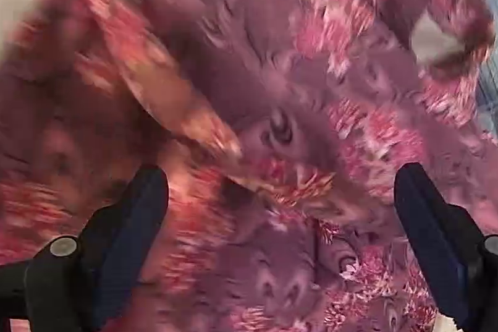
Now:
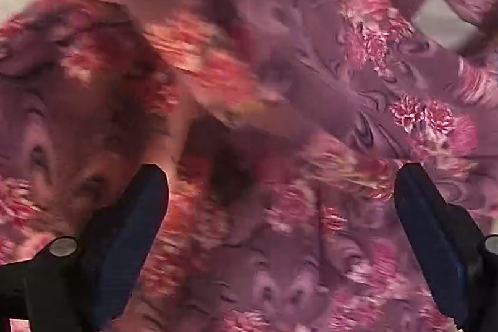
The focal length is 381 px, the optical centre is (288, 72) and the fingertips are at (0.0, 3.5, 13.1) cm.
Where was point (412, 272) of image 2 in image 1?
[398, 271]
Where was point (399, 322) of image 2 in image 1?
[386, 318]
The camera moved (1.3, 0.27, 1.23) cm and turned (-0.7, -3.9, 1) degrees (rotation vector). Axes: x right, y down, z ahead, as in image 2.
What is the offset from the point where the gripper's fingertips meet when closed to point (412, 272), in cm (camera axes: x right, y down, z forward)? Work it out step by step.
In image 1: (398, 271)
Lens distortion: too large to triangulate
Depth by eye ~ 22.0 cm
Right of the camera ~ 8.3 cm
Down from the camera ~ 13.4 cm
Offset = (right, down, depth) - fingertips = (8.3, 13.4, 22.0) - (0.0, 3.5, 13.1) = (8.3, 9.9, 8.9) cm
Would the fingertips close on that exact spot? no
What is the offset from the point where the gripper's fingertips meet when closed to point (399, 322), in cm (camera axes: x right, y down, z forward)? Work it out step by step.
In image 1: (386, 318)
Lens distortion: too large to triangulate
Depth by eye ~ 20.1 cm
Right of the camera ~ 7.2 cm
Down from the camera ~ 16.2 cm
Offset = (right, down, depth) - fingertips = (7.2, 16.2, 20.1) - (0.0, 3.5, 13.1) = (7.2, 12.7, 7.0) cm
Would the fingertips close on that exact spot? no
